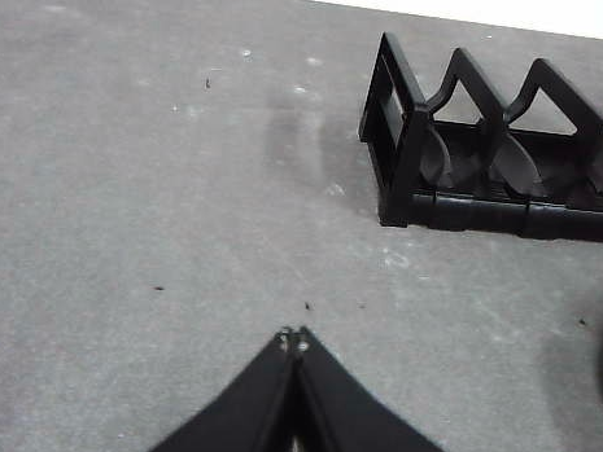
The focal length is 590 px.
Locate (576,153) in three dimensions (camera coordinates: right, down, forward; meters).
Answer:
(0.169, -0.045, 0.366)

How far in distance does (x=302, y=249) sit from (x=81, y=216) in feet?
0.41

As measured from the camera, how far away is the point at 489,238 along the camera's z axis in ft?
1.21

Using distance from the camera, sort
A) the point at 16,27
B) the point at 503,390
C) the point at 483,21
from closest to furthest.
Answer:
the point at 503,390 → the point at 16,27 → the point at 483,21

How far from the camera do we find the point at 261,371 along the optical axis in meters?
0.11

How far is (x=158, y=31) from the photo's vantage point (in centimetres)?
56.5

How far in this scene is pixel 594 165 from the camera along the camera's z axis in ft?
1.38

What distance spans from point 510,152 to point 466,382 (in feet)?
0.63

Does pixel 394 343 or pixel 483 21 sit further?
pixel 483 21

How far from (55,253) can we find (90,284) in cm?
3.0

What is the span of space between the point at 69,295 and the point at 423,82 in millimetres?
401

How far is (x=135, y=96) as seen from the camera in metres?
0.45

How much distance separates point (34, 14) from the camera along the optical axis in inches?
21.84

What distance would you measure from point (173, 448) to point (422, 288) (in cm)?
25.4

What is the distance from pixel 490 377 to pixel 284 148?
216mm

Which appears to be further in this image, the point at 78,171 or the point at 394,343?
the point at 78,171

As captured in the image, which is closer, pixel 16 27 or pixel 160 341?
pixel 160 341

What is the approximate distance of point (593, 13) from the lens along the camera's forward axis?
74.6 cm

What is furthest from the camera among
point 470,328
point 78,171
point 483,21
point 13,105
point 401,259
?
point 483,21

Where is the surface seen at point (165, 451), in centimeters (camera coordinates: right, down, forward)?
(-1.9, 3.1, 8.0)

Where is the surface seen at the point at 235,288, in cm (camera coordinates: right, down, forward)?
(-3.4, 3.2, 30.0)

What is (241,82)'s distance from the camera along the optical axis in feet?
1.64

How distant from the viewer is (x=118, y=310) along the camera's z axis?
277 millimetres
